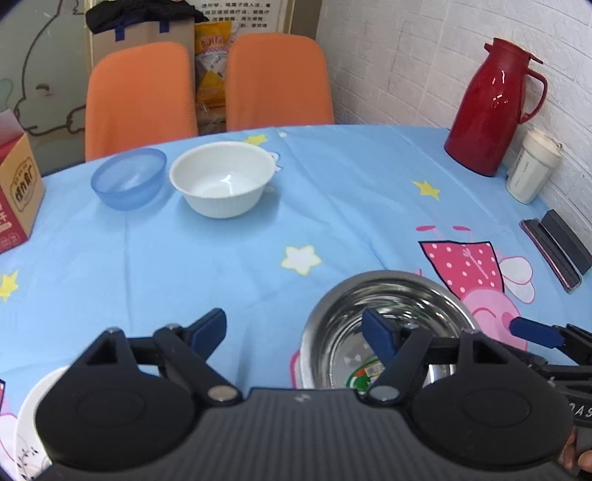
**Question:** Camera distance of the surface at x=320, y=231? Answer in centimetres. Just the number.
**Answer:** 29.5

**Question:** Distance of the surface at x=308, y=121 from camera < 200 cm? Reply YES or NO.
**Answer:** YES

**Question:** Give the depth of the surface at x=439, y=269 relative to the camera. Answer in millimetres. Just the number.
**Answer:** 279

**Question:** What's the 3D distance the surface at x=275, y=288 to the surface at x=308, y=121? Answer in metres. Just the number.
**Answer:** 0.800

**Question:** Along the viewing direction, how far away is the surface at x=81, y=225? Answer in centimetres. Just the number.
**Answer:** 25.1

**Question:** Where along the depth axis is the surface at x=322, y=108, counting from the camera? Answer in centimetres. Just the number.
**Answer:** 87.9

